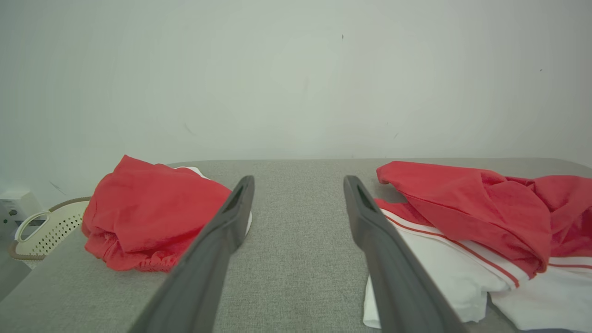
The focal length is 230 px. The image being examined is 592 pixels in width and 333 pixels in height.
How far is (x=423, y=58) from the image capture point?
1.792ft

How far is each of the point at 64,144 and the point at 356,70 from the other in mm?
804

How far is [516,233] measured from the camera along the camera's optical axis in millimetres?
185

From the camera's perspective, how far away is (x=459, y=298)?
0.180 m

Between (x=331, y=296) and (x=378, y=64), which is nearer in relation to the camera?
(x=331, y=296)

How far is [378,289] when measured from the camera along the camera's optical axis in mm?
68

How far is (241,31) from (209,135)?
0.267 meters

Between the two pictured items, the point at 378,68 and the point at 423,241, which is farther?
the point at 378,68

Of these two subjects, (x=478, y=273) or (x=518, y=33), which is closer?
(x=478, y=273)

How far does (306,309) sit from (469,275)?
145 mm

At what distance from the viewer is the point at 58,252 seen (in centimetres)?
26.4

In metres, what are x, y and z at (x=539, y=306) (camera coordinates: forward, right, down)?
(0.184, 0.216, 0.130)

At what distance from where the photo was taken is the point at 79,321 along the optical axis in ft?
0.627

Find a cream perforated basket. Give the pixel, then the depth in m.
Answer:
(46,226), 0.593 m

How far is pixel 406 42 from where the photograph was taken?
1.737 ft

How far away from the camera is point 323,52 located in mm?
532

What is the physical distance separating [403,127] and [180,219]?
0.583 meters

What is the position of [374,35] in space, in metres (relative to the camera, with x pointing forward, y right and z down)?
(0.520, 0.185, -0.290)
